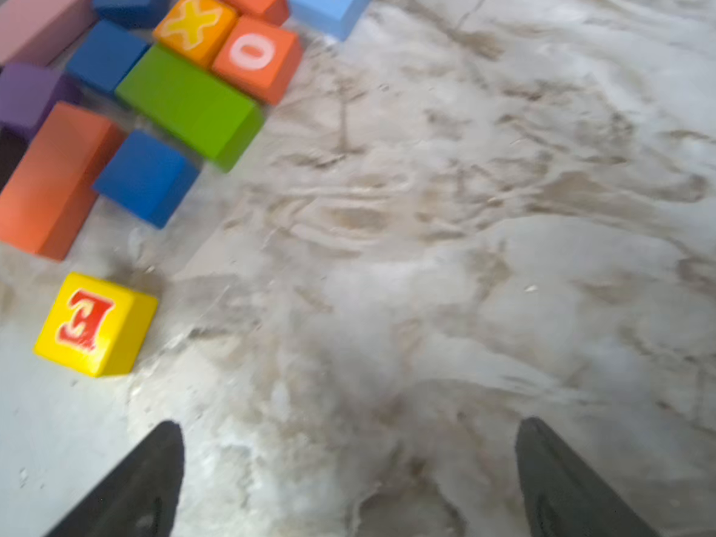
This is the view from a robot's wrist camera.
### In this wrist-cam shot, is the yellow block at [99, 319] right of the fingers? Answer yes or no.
No

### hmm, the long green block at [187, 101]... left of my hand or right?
left

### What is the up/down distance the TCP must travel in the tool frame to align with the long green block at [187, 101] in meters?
up 0.048

